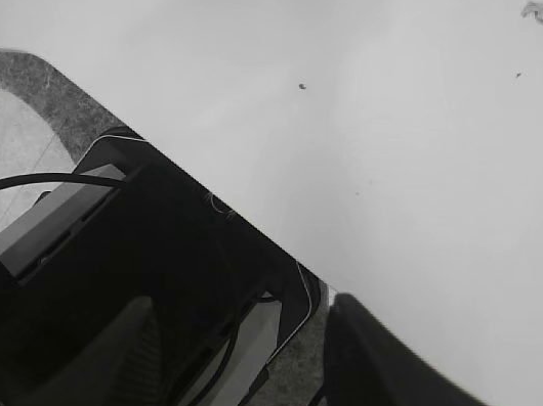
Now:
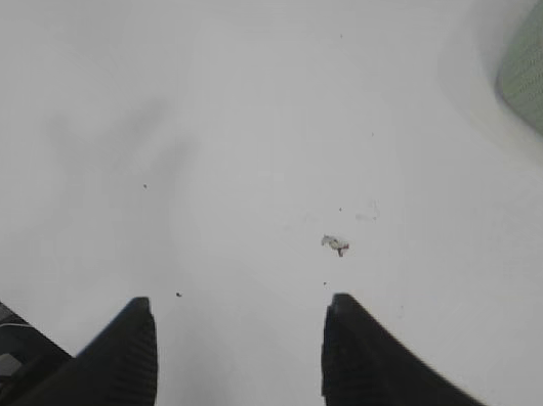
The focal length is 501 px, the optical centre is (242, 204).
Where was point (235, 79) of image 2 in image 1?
out of view
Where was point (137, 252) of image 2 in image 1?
[248, 25]
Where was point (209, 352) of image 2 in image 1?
[340, 163]
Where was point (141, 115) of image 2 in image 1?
out of view
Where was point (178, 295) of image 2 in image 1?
[302, 86]
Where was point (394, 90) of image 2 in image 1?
out of view
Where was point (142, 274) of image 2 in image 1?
[255, 57]
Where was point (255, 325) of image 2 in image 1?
[407, 131]
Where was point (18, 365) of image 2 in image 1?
[122, 175]
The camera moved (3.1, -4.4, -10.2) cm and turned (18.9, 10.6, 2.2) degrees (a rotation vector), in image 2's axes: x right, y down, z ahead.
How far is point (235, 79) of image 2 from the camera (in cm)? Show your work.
Same point in image 1: out of view, so can't triangulate
Estimated depth ≈ 46.0 cm
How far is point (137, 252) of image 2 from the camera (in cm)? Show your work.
Same point in image 1: (248, 25)
Lens distortion: small
Corrected for the turn = (248, 25) rotated by (-18.9, -10.6, -2.2) degrees = (153, 198)
Shift in y = 198 - 252 = -54 px
Pixels from centre = 198 - 204 = -6 px
Depth = (focal length * move down - pixels from centre * move ahead) / shift = (501 * (-4.4) - (-6) * (-10.2)) / (-54) = (-2204.4 - 61.2) / (-54) = -2265.6 / (-54) = 42.0 cm
